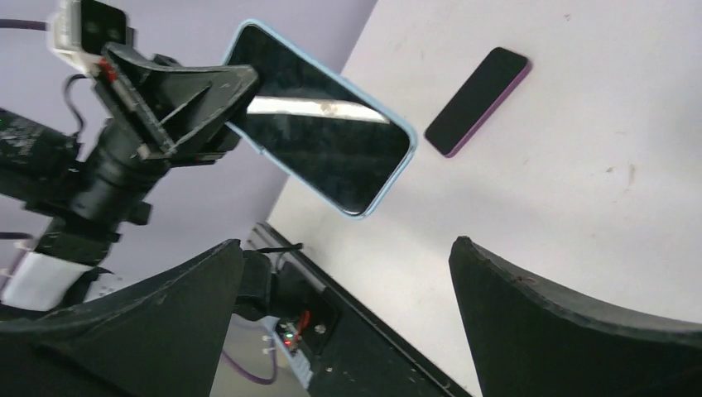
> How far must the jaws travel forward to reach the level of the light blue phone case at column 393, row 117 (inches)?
Roughly 3.9 in
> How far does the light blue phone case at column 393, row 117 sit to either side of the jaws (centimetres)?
2.7 cm right
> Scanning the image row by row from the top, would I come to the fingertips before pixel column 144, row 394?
Yes
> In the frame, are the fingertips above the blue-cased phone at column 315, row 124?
No
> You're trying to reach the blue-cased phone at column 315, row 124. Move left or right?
Left
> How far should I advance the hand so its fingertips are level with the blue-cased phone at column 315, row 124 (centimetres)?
Roughly 11.1 cm
